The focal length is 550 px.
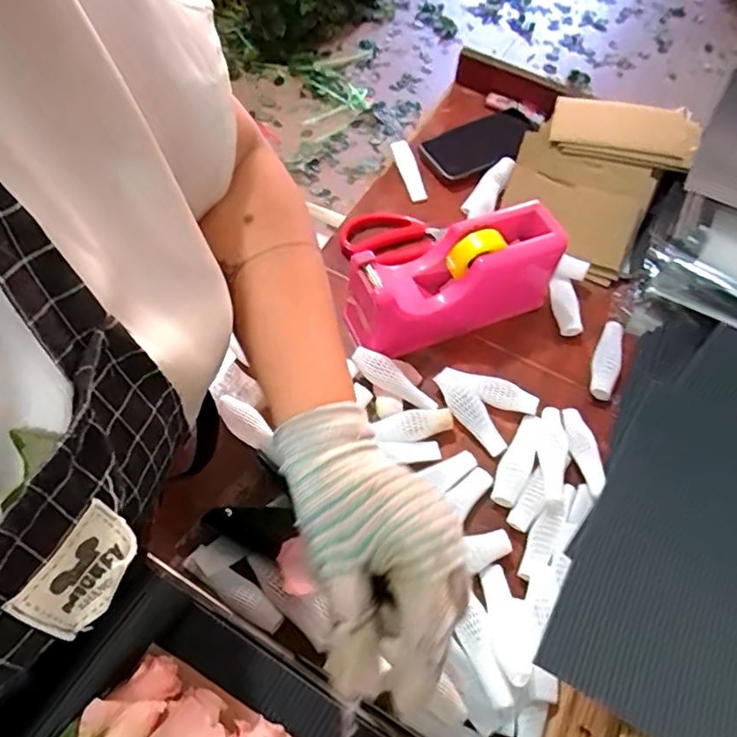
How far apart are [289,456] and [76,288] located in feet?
0.420

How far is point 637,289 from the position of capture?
0.573m

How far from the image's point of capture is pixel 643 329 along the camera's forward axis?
0.564 m

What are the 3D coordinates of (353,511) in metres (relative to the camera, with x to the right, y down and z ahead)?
(-0.007, 0.067, 0.255)

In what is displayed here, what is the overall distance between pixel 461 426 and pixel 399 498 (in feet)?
0.839

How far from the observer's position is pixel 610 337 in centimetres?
54.5

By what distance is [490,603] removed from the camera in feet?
1.384

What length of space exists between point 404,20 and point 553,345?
7.315ft

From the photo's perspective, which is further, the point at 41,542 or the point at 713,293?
the point at 713,293

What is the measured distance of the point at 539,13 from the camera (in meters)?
2.233

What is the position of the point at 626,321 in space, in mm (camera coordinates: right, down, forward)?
(262, -47, 564)

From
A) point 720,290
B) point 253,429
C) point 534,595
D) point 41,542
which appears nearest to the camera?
point 41,542

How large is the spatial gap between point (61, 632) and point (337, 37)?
239.7cm

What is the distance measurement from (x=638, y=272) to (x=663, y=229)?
46 millimetres

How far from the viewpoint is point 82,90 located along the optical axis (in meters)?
0.202

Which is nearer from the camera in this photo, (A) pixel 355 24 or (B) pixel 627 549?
(B) pixel 627 549

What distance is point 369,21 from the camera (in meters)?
2.255

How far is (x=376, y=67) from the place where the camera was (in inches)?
82.61

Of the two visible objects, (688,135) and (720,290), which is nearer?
(720,290)

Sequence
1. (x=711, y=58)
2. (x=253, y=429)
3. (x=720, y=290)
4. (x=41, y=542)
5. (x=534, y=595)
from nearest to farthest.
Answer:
(x=41, y=542)
(x=534, y=595)
(x=253, y=429)
(x=720, y=290)
(x=711, y=58)

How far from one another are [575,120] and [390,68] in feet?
5.718

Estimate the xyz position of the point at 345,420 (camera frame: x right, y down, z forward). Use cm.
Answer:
(-1.2, 2.8, 29.2)

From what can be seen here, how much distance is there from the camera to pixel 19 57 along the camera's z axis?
186mm
